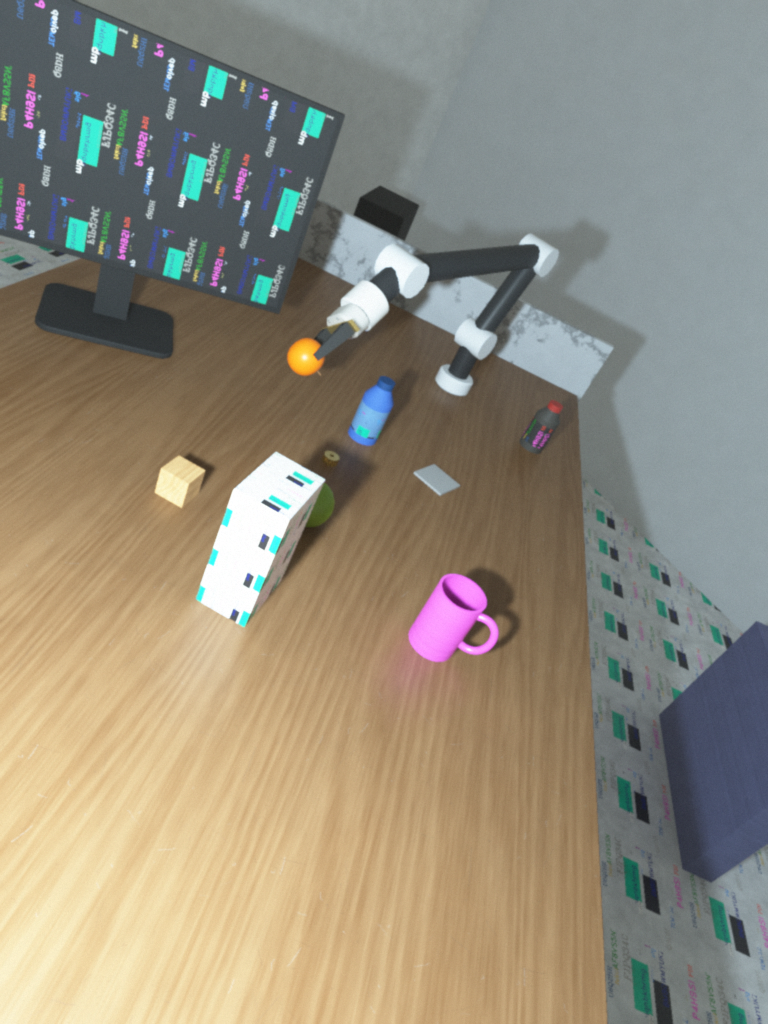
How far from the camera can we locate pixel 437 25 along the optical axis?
12.721ft

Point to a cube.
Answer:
(179, 481)

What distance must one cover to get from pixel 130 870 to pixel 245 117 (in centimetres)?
102.1

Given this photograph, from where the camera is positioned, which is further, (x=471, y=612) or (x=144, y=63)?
(x=144, y=63)

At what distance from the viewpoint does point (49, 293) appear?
1210mm

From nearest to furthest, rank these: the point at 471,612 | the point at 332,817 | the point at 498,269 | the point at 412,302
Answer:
the point at 332,817 → the point at 471,612 → the point at 498,269 → the point at 412,302

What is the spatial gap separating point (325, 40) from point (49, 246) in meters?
3.224

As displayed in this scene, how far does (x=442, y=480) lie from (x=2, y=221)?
2.697ft

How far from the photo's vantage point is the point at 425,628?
89.3 centimetres

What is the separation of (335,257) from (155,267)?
761 millimetres

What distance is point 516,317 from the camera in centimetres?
183.1

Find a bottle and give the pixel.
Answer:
(541, 427)

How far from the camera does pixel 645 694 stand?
2505mm

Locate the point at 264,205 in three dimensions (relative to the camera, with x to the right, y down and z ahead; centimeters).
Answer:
(-19.7, -50.6, 115.5)

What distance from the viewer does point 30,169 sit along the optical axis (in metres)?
1.050

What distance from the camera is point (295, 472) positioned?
801 millimetres

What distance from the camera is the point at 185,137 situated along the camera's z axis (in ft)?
3.495

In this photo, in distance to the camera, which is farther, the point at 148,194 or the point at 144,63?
the point at 148,194

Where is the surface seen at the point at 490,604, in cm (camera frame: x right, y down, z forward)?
(16.0, 13.9, 104.8)
